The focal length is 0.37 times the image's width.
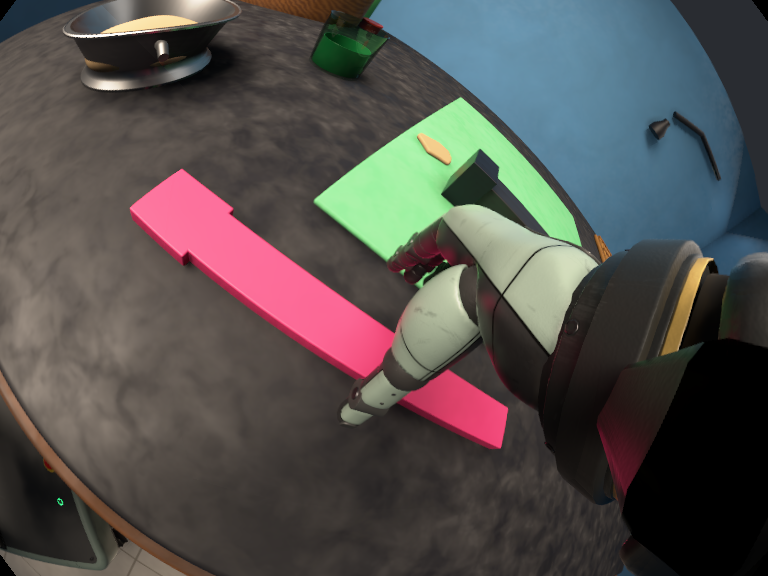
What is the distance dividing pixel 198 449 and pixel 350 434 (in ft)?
0.416

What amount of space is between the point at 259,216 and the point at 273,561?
31.6 cm

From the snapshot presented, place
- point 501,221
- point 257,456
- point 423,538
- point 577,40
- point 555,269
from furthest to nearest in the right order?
point 577,40, point 423,538, point 257,456, point 501,221, point 555,269

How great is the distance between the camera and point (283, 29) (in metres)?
0.520

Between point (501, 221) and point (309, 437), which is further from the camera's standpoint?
point (309, 437)

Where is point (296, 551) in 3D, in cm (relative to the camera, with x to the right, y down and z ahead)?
(-6.9, 20.8, 14.6)

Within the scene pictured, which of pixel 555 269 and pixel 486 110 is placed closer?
pixel 555 269

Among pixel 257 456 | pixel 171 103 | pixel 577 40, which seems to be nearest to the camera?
pixel 257 456

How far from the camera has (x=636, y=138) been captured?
46.47 inches

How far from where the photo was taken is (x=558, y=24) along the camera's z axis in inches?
37.09

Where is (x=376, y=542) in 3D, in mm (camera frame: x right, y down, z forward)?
(-7, 226, 178)

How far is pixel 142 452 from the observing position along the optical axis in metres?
0.124

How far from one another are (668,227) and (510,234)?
8.742 feet

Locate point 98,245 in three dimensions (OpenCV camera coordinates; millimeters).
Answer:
(-254, -38, 156)

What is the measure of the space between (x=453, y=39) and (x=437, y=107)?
127.2cm

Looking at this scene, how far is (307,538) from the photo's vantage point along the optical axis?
156 mm

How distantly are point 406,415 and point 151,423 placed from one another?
8.86 inches

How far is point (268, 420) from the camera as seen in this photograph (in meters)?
0.190

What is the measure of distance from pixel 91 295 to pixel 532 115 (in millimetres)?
2170

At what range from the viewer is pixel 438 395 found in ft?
0.861

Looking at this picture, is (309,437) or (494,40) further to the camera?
(494,40)

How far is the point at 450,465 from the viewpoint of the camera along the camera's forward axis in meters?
0.252

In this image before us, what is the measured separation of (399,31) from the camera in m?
1.376
